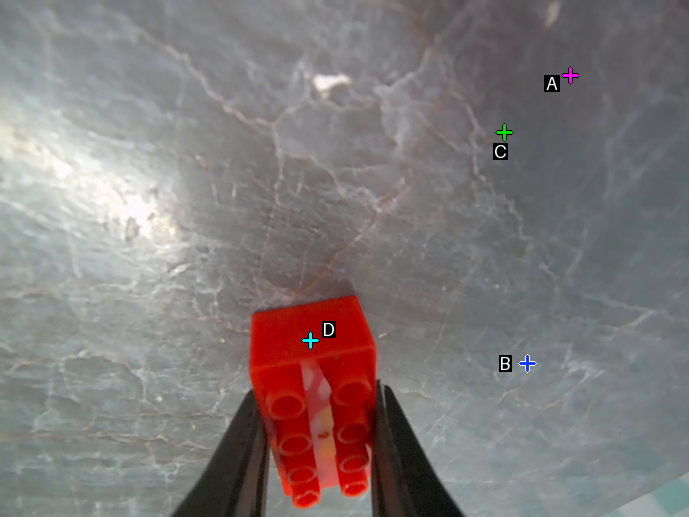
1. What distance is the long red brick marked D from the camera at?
7.5cm
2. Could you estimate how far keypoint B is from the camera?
12.8cm
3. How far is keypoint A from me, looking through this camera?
7.1cm
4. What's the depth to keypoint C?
7.4cm
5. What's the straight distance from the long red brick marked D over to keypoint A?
8.4cm
